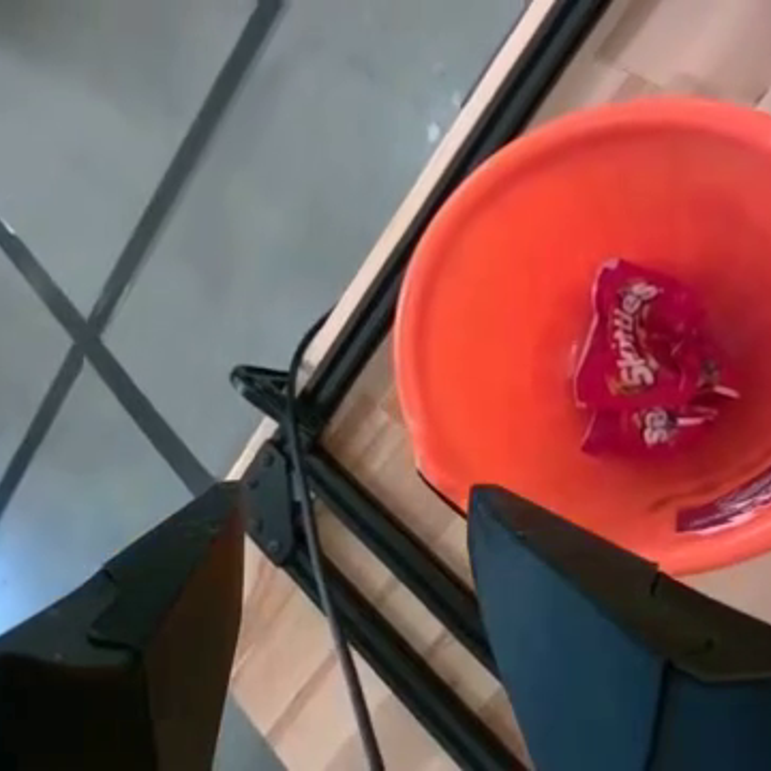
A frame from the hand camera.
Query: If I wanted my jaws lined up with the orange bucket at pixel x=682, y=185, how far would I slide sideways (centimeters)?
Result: My estimate is 14.1 centimeters right.
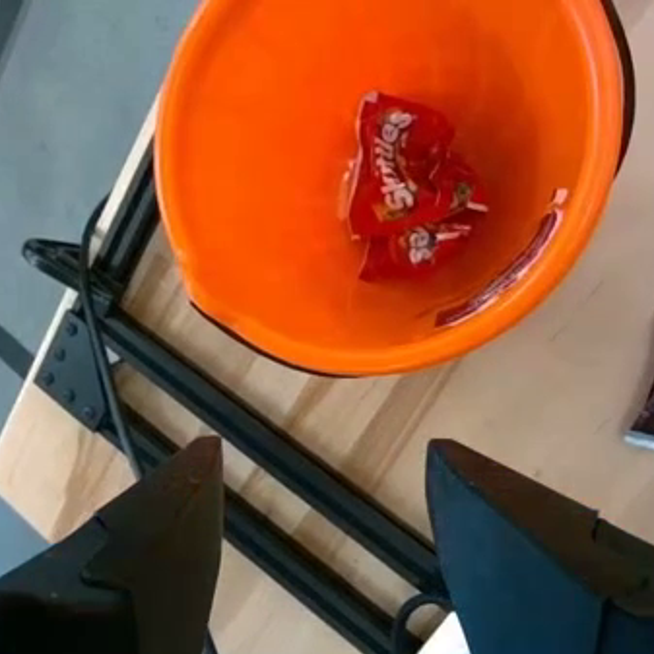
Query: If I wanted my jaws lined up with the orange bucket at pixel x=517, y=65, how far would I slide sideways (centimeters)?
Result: My estimate is 8.6 centimeters right.
